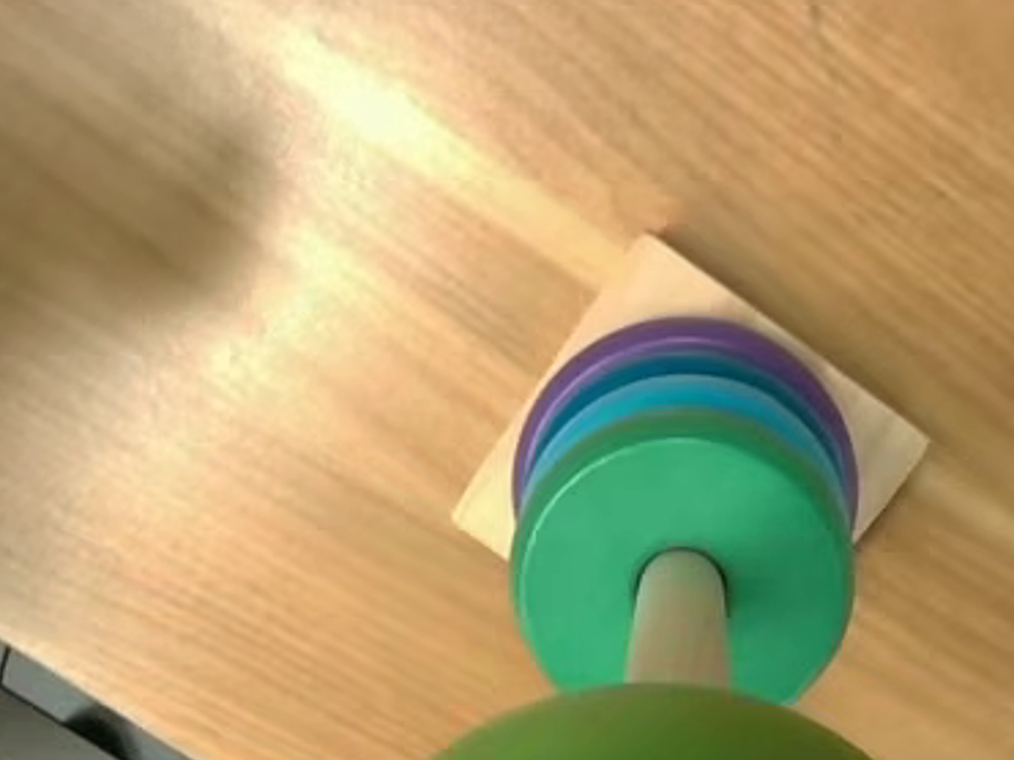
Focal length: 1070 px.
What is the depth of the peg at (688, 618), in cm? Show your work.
Actual size ≈ 1.4 cm
Edge pixels: (635, 615), (725, 621)
Size in pixels = sqrt((725 - 635)^2 + (621 - 615)^2) = 90 px
Distance = focal length * actual size / size in pixels = 1070 * 1.4 / 90 = 16.6 cm
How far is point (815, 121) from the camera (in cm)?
25.0
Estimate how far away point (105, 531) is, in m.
0.283
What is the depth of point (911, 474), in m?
0.272
